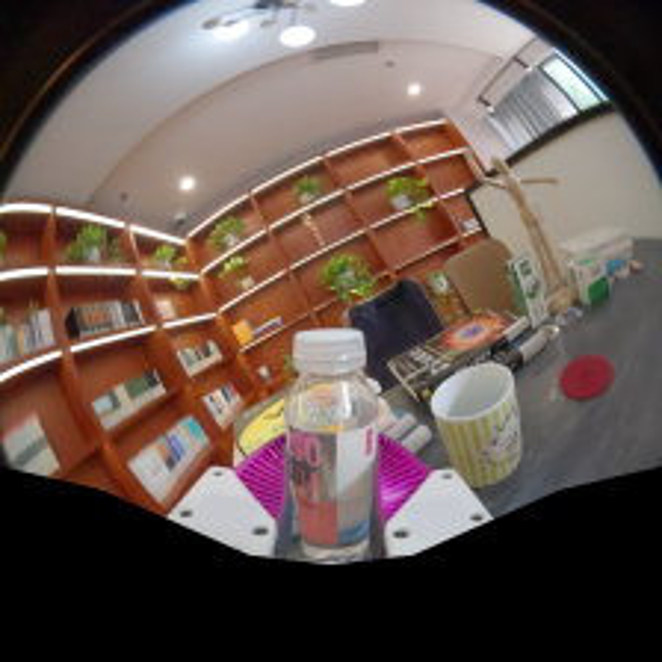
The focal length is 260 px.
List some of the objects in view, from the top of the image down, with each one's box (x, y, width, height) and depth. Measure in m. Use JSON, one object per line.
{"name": "wooden bookshelf", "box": [0, 118, 485, 396], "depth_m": 2.454}
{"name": "green potted plant", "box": [296, 174, 29, 30], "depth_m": 2.073}
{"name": "green potted plant", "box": [387, 177, 44, 48], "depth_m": 2.038}
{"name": "green potted plant", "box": [207, 216, 38, 35], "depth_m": 2.145}
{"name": "brown chair", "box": [443, 239, 74, 74], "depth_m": 0.943}
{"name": "green potted plant", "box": [151, 245, 26, 24], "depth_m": 1.801}
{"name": "green potted plant", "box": [322, 254, 53, 50], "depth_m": 2.120}
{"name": "green and white box", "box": [505, 254, 45, 74], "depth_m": 0.355}
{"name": "green potted plant", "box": [219, 254, 35, 36], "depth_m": 2.264}
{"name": "dark blue chair", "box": [346, 278, 97, 112], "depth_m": 0.955}
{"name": "book", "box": [387, 310, 142, 92], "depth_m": 0.403}
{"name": "yellow striped cup", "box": [431, 364, 92, 124], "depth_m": 0.226}

